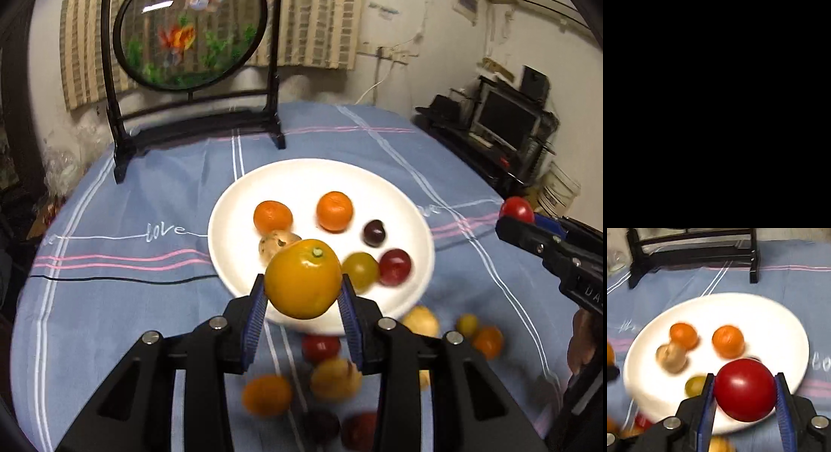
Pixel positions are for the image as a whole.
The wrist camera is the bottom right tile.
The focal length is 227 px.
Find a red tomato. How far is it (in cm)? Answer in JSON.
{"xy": [745, 390], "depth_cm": 9.9}
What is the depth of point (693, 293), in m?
0.490
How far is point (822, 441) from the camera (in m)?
0.067
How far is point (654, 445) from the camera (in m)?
0.062
